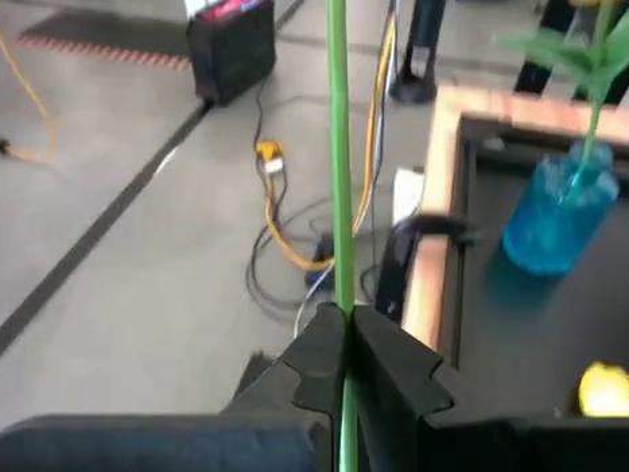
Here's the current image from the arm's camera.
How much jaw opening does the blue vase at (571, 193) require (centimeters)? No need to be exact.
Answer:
About 6 cm.
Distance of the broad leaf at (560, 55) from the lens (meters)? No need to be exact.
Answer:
About 0.22 m.
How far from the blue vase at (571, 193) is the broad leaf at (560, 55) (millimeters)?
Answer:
About 142 mm.
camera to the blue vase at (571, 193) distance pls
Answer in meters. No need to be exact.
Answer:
About 0.33 m.
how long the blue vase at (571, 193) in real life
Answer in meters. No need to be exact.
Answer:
About 0.12 m.
